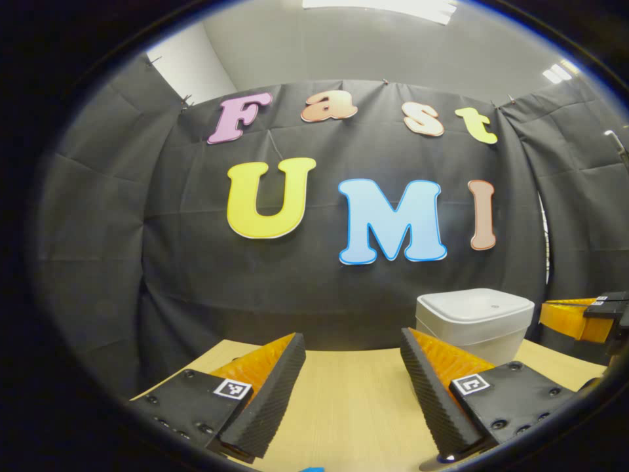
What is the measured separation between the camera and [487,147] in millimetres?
668

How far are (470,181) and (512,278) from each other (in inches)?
21.25

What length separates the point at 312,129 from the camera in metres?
0.773

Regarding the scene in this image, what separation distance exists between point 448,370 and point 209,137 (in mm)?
1138

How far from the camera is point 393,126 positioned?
0.728m

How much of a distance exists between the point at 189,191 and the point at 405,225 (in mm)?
892

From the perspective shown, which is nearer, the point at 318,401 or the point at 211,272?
the point at 318,401

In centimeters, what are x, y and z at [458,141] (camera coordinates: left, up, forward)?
(-61.8, 49.3, 68.2)

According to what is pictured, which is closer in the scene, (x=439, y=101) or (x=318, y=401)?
(x=318, y=401)

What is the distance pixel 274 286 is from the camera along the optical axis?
721 mm

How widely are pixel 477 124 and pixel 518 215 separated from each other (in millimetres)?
552

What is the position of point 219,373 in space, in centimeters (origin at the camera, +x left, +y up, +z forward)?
(5.3, -7.7, 7.6)

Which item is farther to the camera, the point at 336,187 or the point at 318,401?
the point at 336,187

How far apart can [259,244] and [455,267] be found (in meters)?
0.731

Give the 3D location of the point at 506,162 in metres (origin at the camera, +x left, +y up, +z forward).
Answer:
(-0.895, 0.424, 0.627)

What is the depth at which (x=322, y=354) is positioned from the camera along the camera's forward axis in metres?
0.670

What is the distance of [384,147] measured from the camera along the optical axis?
0.727 m

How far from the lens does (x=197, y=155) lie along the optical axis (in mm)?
807

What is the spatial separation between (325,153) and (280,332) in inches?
31.26

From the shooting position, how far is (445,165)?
690 millimetres

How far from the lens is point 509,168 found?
618 mm
